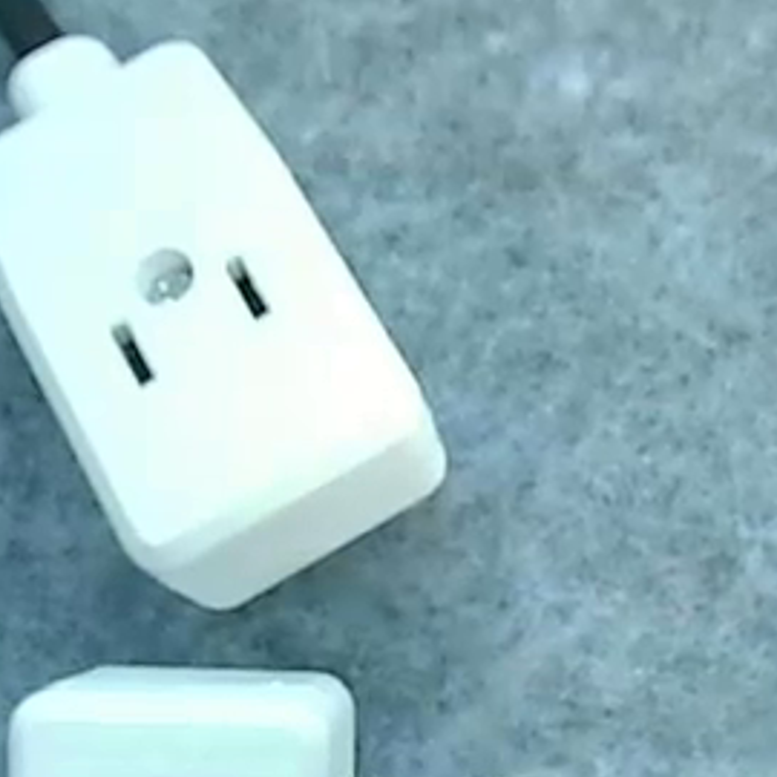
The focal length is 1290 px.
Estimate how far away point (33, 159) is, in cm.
12.7
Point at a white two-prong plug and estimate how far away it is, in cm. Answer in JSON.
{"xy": [231, 389], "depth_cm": 12.1}
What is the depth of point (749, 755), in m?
0.143
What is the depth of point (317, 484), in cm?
12.2
